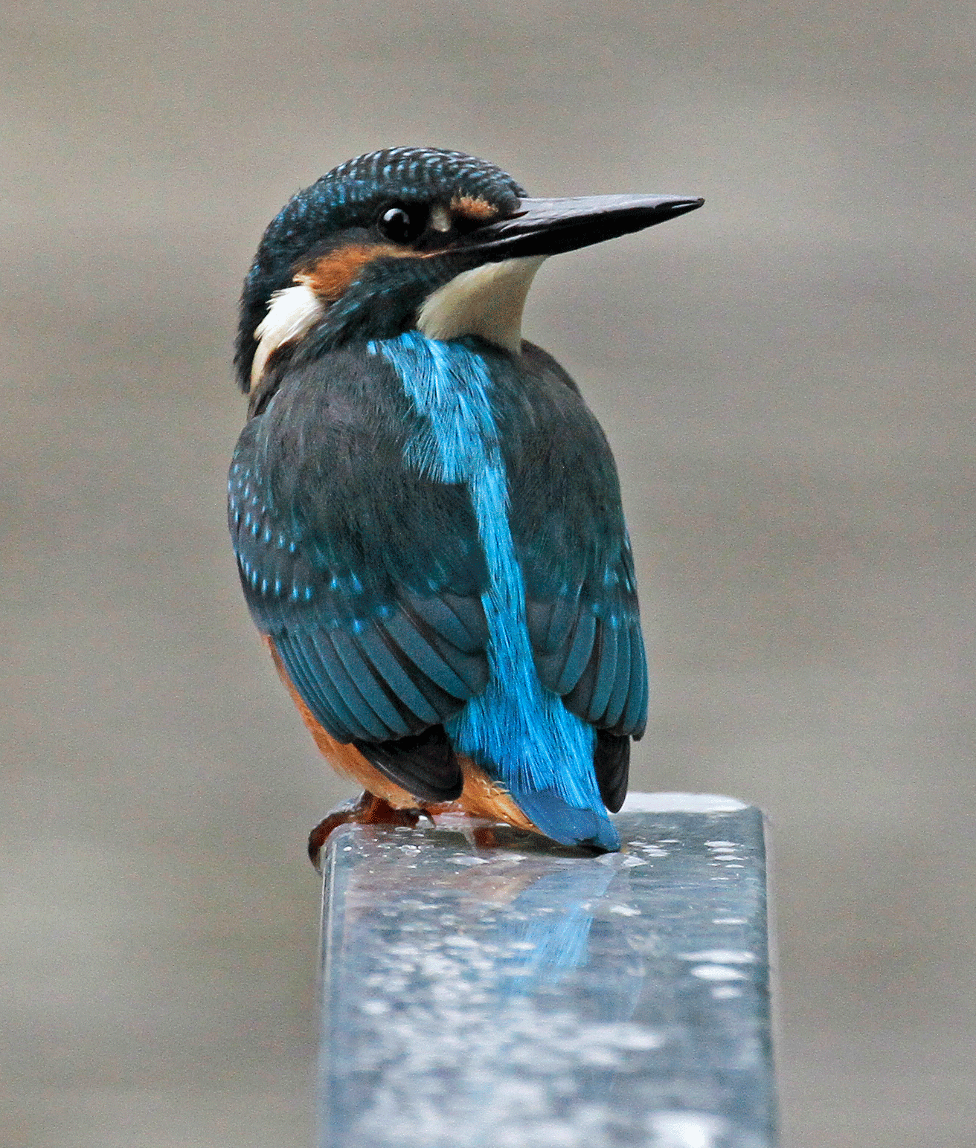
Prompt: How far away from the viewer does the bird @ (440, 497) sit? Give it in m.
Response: about 0.448 meters

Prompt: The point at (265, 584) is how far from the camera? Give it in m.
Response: about 0.475 meters

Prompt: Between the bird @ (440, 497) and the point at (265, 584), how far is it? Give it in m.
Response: about 0.043 meters

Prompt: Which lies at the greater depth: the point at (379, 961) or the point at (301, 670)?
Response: the point at (301, 670)

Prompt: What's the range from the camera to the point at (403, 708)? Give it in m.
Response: about 0.444 meters

